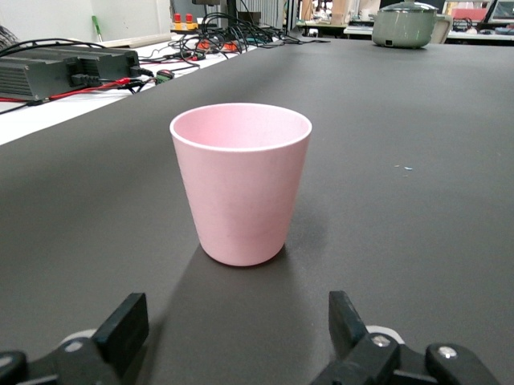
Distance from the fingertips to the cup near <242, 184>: 7.0 centimeters.
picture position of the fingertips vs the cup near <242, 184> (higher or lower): Lower.
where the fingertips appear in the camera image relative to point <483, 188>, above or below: Below.
